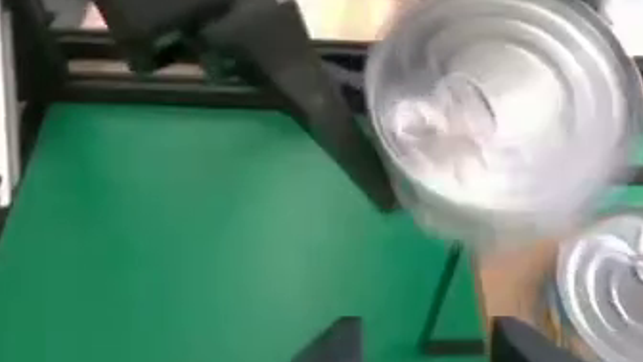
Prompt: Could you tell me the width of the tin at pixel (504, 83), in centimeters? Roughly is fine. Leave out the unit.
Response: 9

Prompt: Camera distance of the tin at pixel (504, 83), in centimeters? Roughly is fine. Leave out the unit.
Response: 21

